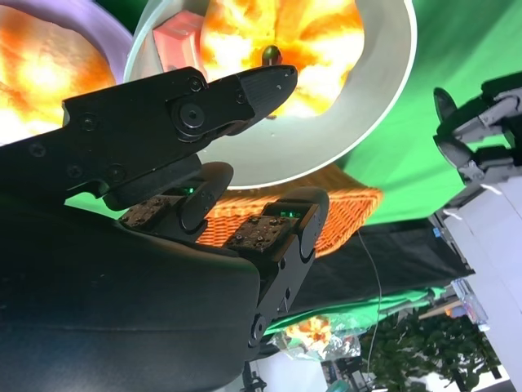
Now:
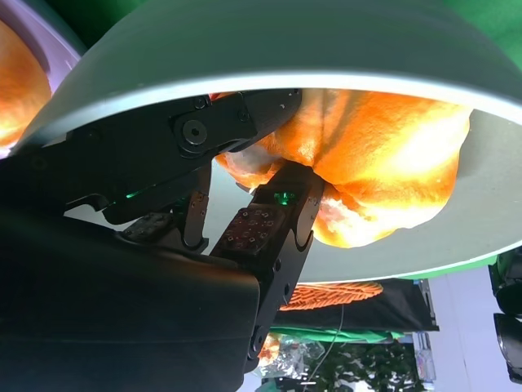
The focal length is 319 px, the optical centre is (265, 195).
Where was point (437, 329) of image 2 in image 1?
[473, 272]
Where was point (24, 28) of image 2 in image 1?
[92, 37]
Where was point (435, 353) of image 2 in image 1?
[491, 314]
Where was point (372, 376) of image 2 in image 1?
[439, 364]
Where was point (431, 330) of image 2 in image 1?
[467, 274]
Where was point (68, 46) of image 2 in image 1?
[125, 29]
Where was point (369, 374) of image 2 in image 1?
[436, 363]
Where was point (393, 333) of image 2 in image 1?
[433, 288]
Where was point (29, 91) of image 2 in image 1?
[103, 71]
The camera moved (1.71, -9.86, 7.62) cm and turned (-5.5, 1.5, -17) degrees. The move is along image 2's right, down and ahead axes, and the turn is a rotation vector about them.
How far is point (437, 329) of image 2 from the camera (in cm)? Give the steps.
In image 1: (473, 272)
Lens distortion: small
Corrected for the turn = (473, 272) rotated by (5.5, -1.5, 17) degrees = (430, 293)
Disparity in y = 293 - 329 = -36 px
Pixels from centre = 293 - 195 = 98 px
Depth = (focal length * move down - pixels from centre * move ahead) / disparity = (319 * (-9.86) - 98 * 7.62) / (-36) = (-3145.34 - 746.76) / (-36) = -3892.1 / (-36) = 108.1 cm
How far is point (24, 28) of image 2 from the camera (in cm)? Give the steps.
In image 1: (92, 37)
Lens distortion: small
Corrected for the turn = (92, 37) rotated by (5.5, -1.5, 17) degrees = (133, -55)
Disparity in x = 133 - 24 = 109 px
Pixels from centre = 133 - 265 = -132 px
Depth = (focal length * move right - pixels from centre * move ahead) / disparity = (319 * 1.71 - (-132) * 7.62) / 109 = (545.49 - (-1005.84)) / 109 = 1551.33 / 109 = 14.2 cm
